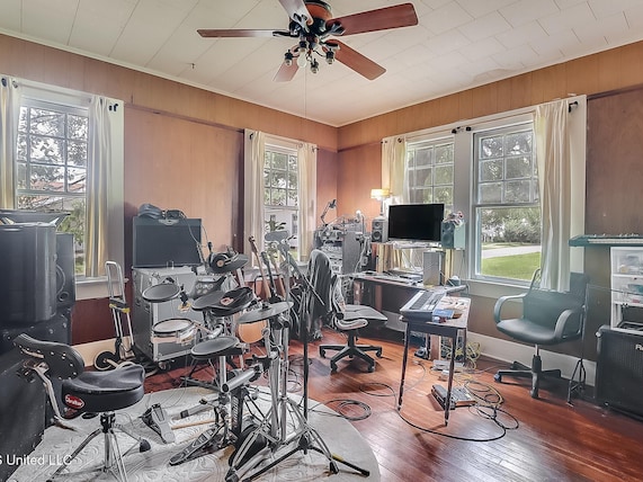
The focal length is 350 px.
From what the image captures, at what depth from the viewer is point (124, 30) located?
2898mm

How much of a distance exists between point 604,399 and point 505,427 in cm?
90

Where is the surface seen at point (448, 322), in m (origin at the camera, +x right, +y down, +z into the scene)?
(0.88, 0.56, 2.36)

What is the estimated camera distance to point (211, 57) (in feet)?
10.9

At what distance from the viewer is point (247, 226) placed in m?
4.27

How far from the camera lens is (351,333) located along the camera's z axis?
3.38 m

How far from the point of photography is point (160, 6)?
2.56m

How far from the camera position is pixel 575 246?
287 cm

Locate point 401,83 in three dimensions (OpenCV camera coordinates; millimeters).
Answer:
(886, -1733, 3807)

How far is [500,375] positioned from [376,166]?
2975mm

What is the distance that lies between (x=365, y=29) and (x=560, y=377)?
3291mm

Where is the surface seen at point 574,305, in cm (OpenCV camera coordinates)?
(220, 56, 294)

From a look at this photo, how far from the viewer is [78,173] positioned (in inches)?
133

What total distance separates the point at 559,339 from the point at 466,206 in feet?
5.44

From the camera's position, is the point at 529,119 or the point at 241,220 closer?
the point at 529,119

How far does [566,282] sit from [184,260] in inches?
145

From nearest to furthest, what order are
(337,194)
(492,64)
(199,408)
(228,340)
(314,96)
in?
1. (228,340)
2. (199,408)
3. (492,64)
4. (314,96)
5. (337,194)

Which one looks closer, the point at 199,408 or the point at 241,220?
the point at 199,408

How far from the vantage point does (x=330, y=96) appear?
4.21 m

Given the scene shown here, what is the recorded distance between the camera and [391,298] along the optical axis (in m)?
4.65

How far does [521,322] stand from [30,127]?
15.6ft

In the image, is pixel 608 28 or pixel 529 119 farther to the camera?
pixel 529 119

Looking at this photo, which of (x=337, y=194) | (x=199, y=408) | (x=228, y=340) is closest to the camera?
(x=228, y=340)
